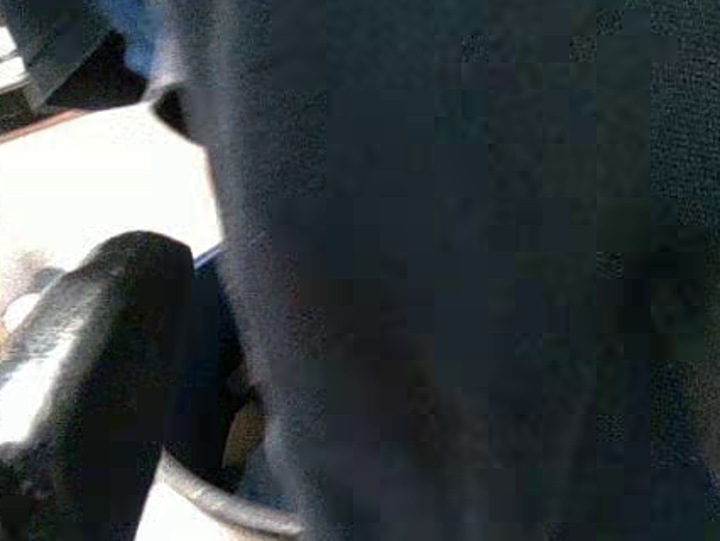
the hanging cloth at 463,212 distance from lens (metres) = 0.09
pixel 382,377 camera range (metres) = 0.10
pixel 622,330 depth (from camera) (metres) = 0.10
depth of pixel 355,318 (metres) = 0.10
